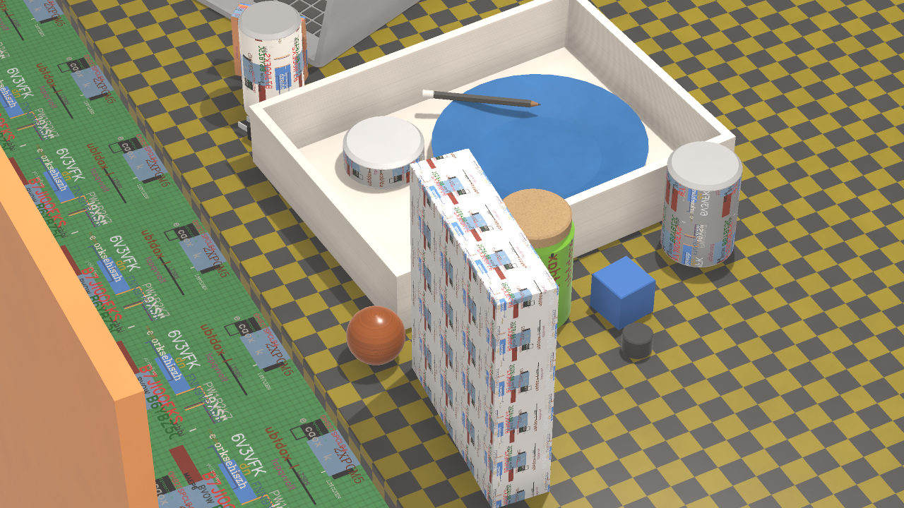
**Estimate the distance from the camera to the surface at (86,136). Tell me briefly.**
Looks like 3.94 metres.

**Please report the distance between the lens and the surface at (211,23). Tell me briefly.**
Looks like 2.66 metres.

**The block @ (622,293) — depth? Tell me briefly.**
Roughly 2.27 metres from the viewpoint.

**For this image, determine the depth of the can @ (270,51). Tell me briefly.**
2.45 metres or so.

**In this picture, how far from the camera is the surface at (381,57)? Answer in a sentence.**
Its depth is about 2.49 metres.

**Of the surface at (292,104) and the surface at (204,294), which sits deeper in the scene? Answer in a sentence.**
The surface at (204,294) is farther.

**Need depth of the surface at (748,439) from the camera. Answer in a sentence.**
The camera is 2.19 metres from the surface at (748,439).

